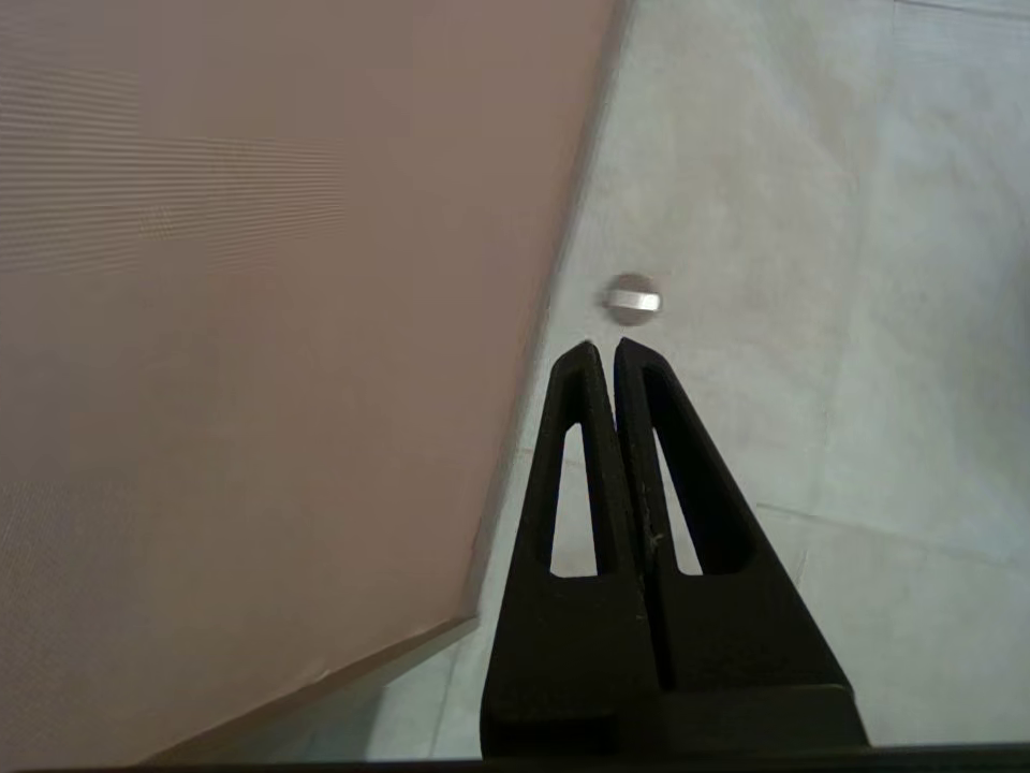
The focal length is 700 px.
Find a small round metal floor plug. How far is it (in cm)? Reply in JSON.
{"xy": [633, 302], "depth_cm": 75.9}
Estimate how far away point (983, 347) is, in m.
0.712
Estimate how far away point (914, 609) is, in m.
0.661
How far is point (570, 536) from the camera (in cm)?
71.3
